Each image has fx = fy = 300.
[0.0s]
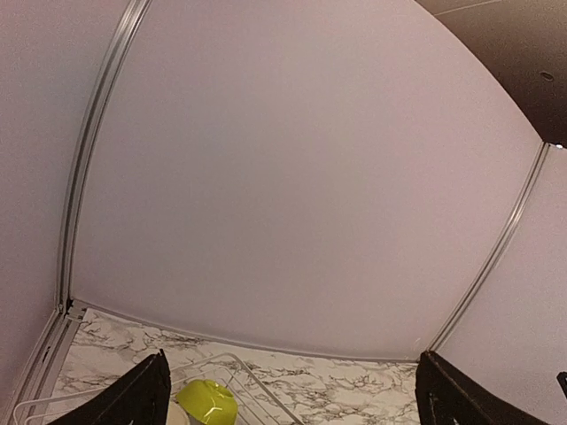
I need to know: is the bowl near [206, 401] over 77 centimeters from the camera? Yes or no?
no

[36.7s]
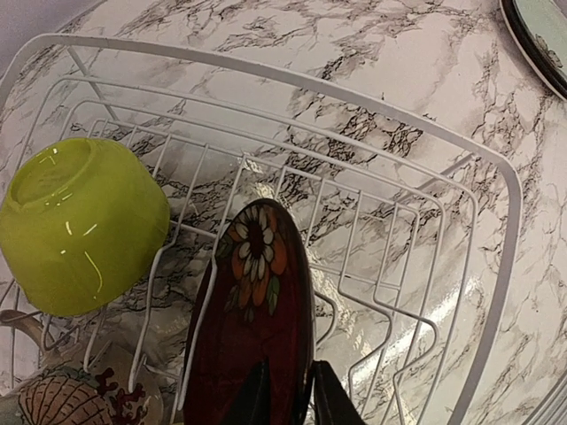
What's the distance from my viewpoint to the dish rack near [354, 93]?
12.4 centimeters

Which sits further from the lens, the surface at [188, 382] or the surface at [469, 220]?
the surface at [469, 220]

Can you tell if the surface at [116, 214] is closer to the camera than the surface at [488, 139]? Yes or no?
yes

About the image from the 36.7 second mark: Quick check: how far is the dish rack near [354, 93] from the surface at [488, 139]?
23.2 centimeters

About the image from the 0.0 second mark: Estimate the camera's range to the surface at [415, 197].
70.2 centimeters

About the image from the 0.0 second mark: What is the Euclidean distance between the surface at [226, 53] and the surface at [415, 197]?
54.5 centimeters

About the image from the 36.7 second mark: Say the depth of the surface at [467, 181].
25.3 centimeters

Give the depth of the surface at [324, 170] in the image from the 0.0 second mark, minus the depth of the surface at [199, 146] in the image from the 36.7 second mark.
40.2 centimeters

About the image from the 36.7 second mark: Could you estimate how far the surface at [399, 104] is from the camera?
25.4 centimeters

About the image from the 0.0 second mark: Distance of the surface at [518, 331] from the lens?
70.8 centimeters

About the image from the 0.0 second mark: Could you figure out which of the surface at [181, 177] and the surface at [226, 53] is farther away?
the surface at [181, 177]

